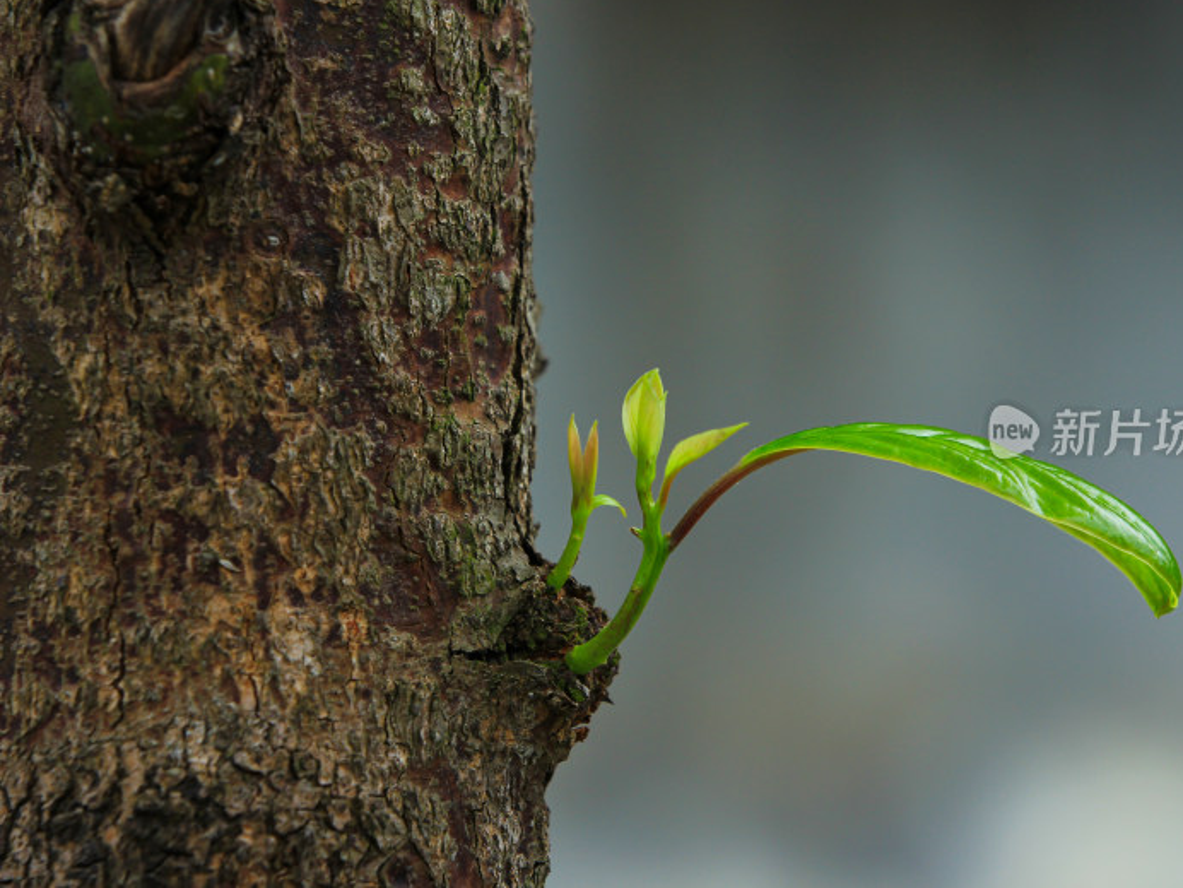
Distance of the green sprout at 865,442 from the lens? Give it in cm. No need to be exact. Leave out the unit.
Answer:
27
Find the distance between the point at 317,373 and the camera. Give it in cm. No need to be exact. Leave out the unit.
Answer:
25
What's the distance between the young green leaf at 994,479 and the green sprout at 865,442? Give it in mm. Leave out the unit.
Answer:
25
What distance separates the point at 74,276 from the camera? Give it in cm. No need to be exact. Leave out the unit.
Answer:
24
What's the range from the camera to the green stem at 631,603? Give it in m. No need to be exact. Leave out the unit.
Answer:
0.27
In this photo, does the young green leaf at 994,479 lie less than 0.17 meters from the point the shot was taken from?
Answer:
no
